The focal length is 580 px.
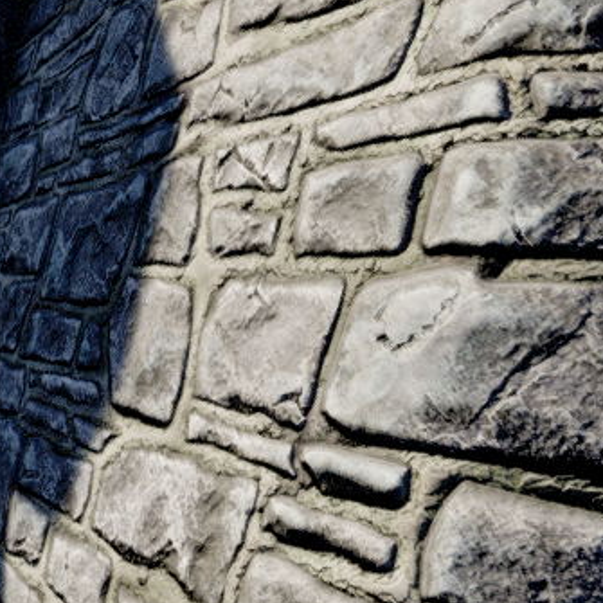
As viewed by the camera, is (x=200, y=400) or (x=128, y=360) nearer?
(x=200, y=400)

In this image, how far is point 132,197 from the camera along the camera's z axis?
2.48 m

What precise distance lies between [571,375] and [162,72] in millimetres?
2080

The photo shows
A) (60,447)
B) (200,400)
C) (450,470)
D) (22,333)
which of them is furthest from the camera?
(22,333)

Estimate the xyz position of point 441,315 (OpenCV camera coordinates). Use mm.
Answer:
(306, 43, 1341)

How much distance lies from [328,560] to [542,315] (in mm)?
725

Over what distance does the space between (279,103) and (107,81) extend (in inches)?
56.3

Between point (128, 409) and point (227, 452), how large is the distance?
603mm

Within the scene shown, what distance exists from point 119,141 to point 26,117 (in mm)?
1481

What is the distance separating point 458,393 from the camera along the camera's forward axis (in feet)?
4.22

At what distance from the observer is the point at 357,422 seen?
54.5 inches

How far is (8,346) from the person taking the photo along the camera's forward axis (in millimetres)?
3059

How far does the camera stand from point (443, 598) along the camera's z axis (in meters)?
1.18

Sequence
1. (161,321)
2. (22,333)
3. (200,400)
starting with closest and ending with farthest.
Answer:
(200,400), (161,321), (22,333)

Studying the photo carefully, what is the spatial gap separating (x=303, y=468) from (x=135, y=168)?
1630mm

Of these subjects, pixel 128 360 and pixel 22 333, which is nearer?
pixel 128 360

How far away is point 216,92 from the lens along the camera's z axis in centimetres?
223

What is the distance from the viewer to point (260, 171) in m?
1.92

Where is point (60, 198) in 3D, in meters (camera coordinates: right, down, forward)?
(-1.28, -0.52, 3.03)

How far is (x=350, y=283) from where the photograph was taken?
1.53 m

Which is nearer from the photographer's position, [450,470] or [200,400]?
[450,470]

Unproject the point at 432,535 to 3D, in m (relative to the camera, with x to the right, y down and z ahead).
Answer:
(0.28, 0.51, 1.22)

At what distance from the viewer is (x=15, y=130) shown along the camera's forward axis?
3.86 metres
